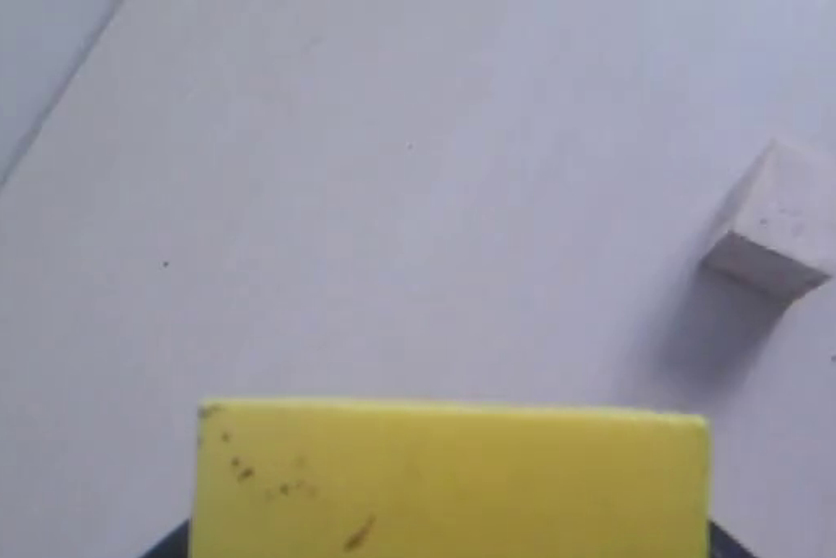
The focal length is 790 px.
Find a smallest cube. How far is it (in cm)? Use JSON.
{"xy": [788, 227], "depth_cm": 27.9}
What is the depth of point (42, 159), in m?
0.34
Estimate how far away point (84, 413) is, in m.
0.32
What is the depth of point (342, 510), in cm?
8.3
